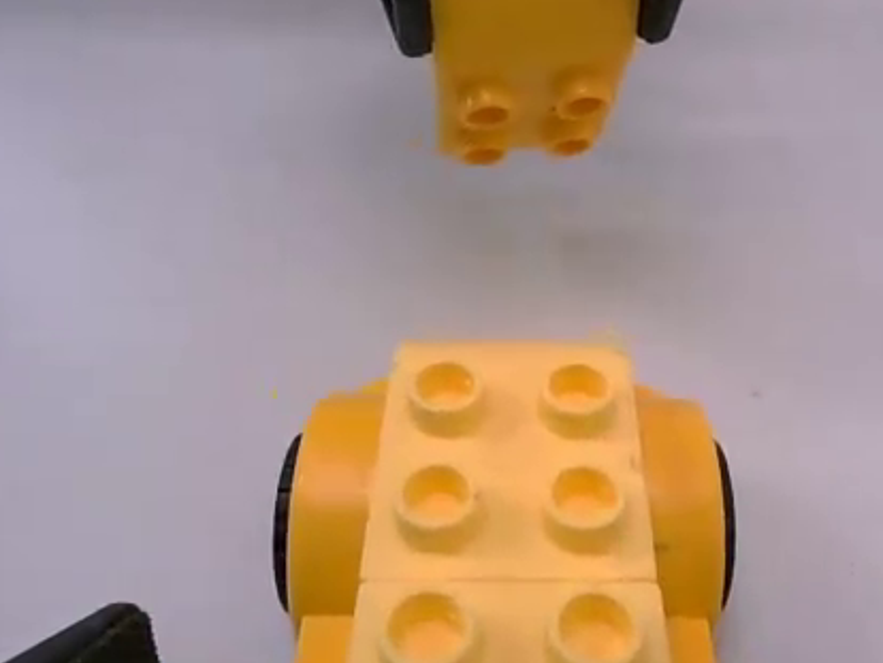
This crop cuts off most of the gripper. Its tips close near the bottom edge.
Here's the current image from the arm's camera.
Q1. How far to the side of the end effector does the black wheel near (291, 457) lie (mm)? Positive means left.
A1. 36

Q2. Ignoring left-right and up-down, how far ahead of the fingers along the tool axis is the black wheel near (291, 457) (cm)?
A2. 2.4

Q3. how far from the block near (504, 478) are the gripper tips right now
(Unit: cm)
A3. 2.0

